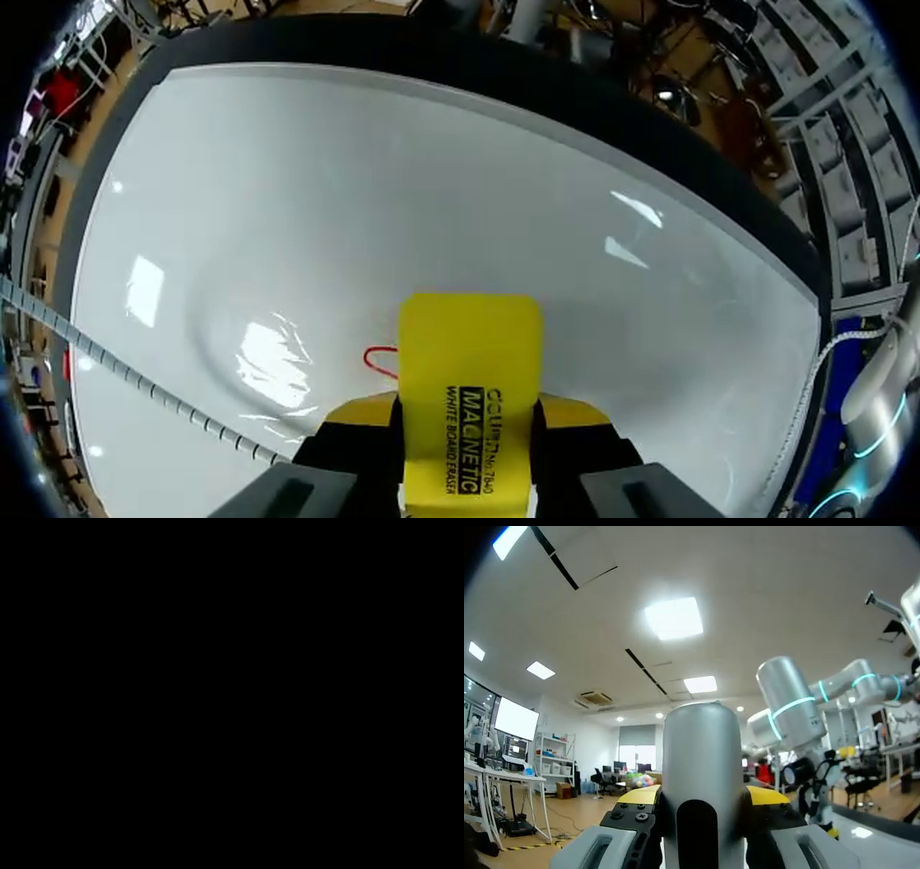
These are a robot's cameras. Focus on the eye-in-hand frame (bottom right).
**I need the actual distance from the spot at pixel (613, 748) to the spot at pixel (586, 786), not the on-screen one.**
6.1 ft

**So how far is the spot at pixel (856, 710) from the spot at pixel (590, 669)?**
Best guess: 23.1 ft.

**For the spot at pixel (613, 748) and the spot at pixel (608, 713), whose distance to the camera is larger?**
Probably the spot at pixel (613, 748).

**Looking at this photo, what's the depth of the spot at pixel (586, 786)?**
Close to 13.7 ft.

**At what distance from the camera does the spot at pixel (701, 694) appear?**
Somewhere near 13.5 ft.

